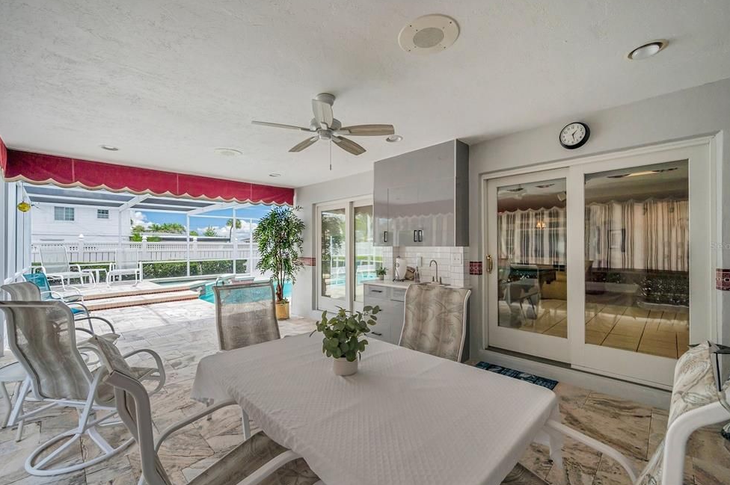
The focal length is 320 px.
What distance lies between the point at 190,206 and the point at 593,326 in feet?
32.5

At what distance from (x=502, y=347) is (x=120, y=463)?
3.38m

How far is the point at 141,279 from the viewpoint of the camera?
30.4 feet

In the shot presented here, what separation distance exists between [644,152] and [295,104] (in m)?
2.91

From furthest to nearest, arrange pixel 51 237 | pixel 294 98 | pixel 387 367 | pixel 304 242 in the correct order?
pixel 51 237
pixel 304 242
pixel 294 98
pixel 387 367

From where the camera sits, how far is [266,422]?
1218 millimetres

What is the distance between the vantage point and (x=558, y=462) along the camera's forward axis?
1359 millimetres

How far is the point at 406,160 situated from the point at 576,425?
10.1 feet

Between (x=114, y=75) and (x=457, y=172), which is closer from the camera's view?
(x=114, y=75)

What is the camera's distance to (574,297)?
2976 millimetres

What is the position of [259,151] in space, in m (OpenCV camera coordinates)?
(-1.28, -1.11, 3.88)

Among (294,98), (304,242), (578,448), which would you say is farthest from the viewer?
(304,242)

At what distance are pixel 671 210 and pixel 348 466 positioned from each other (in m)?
3.13

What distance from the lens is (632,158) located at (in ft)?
8.78

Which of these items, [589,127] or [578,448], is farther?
[589,127]

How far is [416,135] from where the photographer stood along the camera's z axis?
3331mm

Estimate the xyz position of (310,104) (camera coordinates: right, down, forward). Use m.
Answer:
(-0.44, -1.13, 2.61)

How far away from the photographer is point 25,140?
345 cm

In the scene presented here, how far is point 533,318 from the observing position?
130 inches

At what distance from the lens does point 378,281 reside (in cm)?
419

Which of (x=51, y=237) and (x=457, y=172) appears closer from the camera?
(x=457, y=172)

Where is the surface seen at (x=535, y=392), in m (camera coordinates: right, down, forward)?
(0.75, 0.66, 1.37)

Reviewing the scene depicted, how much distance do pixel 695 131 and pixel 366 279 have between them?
3831mm
